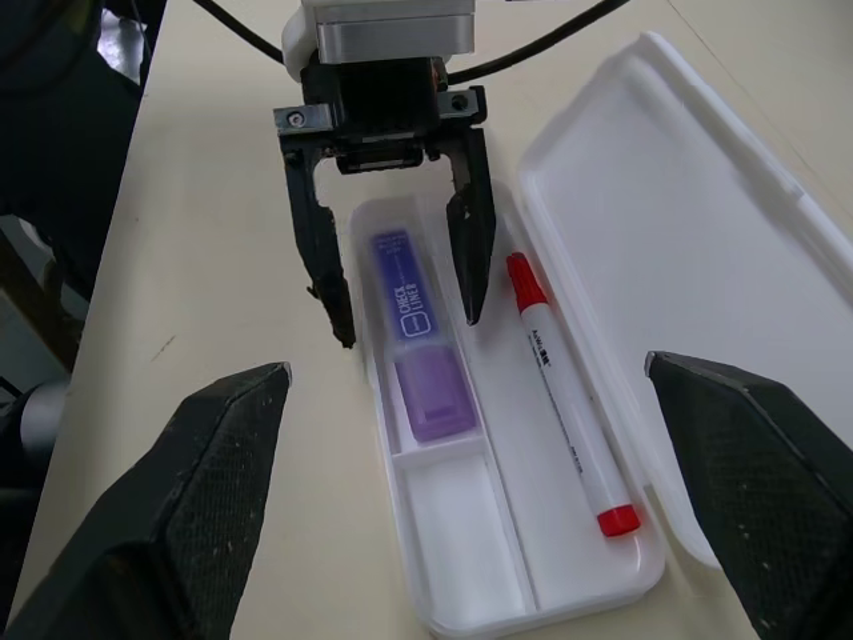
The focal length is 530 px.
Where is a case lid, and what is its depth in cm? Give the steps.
Pixel: (680, 243)
Opposite edges: (590, 378), (801, 188)
Apparent size = √((801 − 590)² + (378 − 188)²) = 284 px
Physical size ≈ 9.8 cm
Distance from the camera = focal length × physical size / apparent size = 530 × 9.8 / 284 = 18.3 cm
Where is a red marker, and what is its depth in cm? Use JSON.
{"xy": [608, 496], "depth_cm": 19.0}
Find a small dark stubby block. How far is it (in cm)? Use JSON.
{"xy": [155, 566], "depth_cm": 5.6}
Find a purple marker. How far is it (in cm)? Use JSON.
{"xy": [433, 386], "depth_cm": 21.3}
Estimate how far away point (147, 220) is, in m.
0.290
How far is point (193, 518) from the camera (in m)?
0.062
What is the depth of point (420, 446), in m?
0.210
